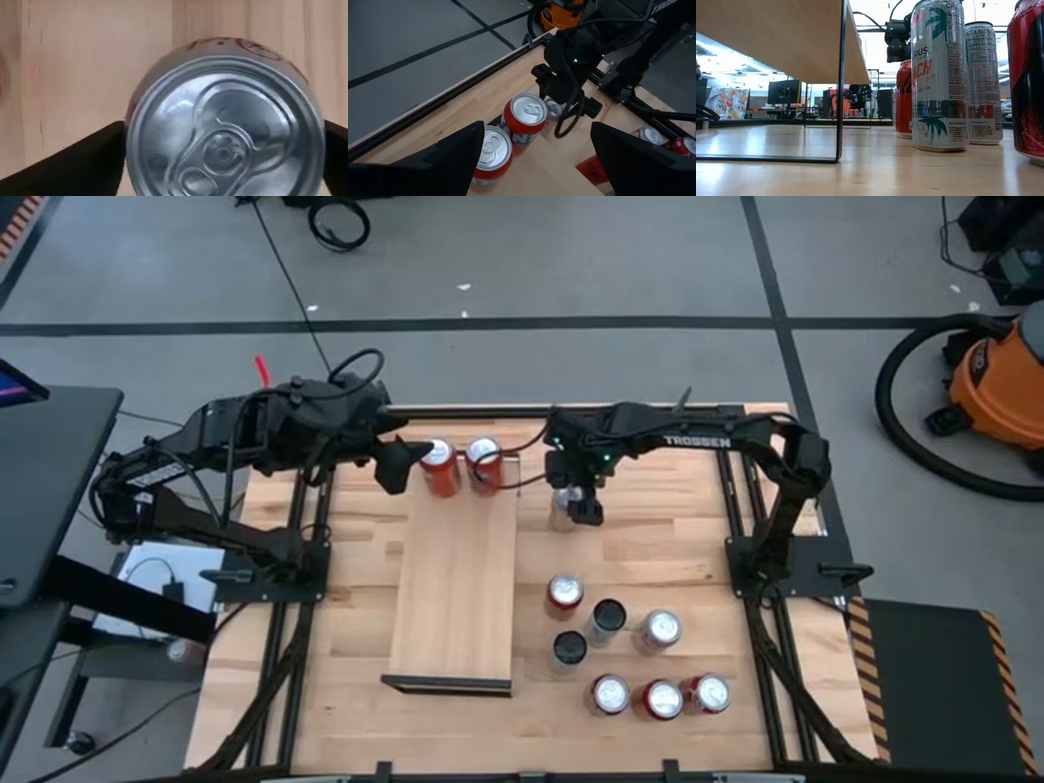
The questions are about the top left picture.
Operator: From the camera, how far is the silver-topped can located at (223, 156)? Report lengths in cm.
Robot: 9.1 cm.
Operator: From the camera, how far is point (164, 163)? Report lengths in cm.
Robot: 9.3 cm.
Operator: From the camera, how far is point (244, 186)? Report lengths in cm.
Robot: 9.1 cm.
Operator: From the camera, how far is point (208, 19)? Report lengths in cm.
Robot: 19.7 cm.
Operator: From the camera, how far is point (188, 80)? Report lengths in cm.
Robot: 8.8 cm.
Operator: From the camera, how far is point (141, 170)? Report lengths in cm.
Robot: 9.4 cm.
